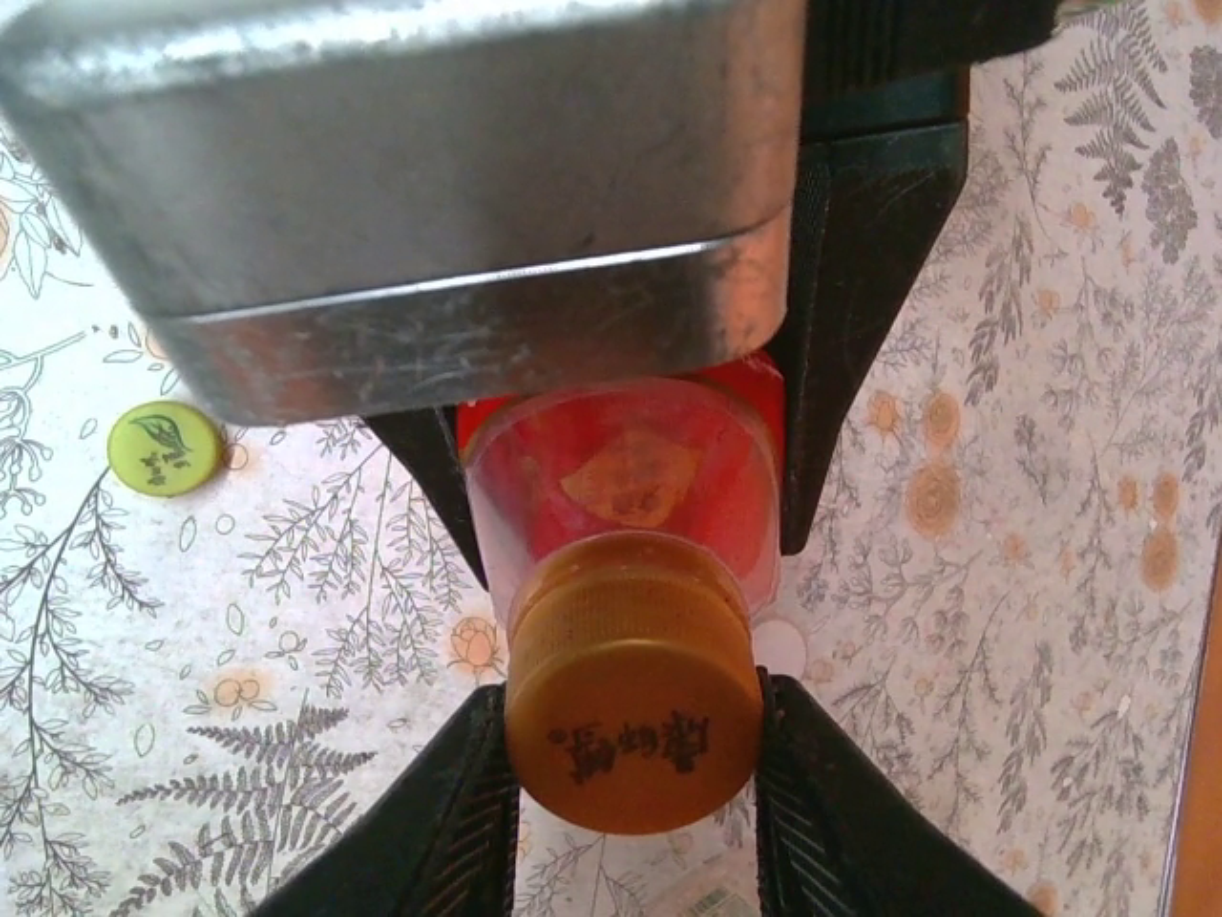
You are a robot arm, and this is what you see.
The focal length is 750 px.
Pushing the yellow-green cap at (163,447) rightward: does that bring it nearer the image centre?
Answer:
Yes.
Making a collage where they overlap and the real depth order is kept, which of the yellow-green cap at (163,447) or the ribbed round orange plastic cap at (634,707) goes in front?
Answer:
The ribbed round orange plastic cap.
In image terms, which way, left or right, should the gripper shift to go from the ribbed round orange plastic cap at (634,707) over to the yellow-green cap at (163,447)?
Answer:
Left.
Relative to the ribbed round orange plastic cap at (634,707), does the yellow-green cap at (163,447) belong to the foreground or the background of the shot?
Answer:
The background.
